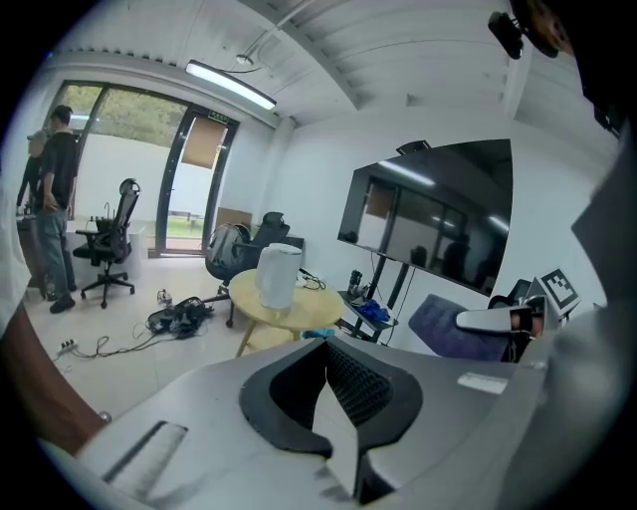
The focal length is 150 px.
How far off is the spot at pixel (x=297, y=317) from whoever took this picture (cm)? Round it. 55 cm
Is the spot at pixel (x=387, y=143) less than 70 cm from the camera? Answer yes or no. No
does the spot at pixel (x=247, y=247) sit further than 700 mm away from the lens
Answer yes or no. Yes
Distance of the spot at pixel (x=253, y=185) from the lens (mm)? 2448 mm
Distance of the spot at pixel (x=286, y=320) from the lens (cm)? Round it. 51 cm
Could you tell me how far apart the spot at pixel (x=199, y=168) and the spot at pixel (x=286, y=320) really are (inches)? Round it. 114 in
